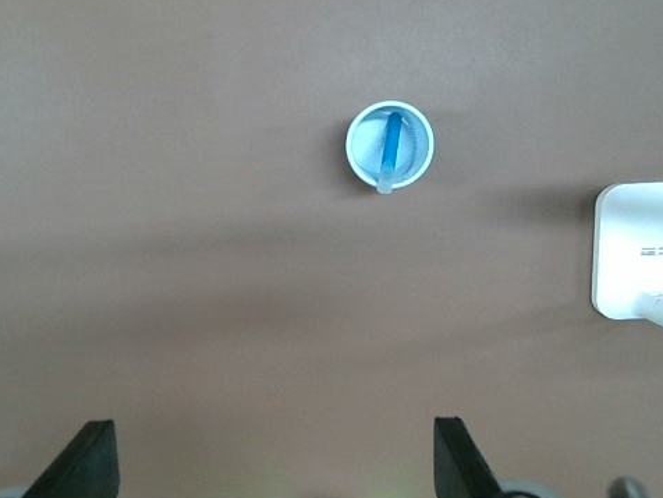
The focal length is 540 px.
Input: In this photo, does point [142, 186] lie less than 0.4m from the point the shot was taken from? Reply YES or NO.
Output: NO
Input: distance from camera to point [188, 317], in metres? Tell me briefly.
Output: The distance between the lens and point [188, 317] is 0.693m.
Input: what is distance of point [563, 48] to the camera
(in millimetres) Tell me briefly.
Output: Point [563, 48] is at a depth of 624mm.
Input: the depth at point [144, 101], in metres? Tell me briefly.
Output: From the viewpoint of this photo, point [144, 101] is 0.635m away.
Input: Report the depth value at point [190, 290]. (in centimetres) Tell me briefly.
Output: Measured from the camera, point [190, 290] is 68.5cm away.
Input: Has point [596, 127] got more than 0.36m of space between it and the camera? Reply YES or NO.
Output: YES
